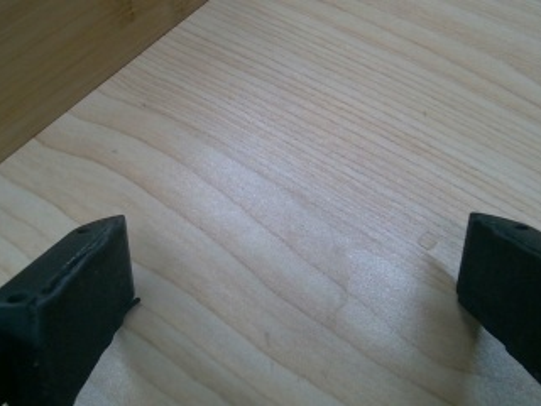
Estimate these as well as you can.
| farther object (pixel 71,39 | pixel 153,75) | pixel 153,75 |
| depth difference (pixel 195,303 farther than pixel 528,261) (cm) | 2.9 |
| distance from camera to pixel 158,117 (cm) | 12.5 |
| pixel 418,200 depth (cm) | 11.2 |
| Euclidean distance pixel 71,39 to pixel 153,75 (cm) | 2.9 |
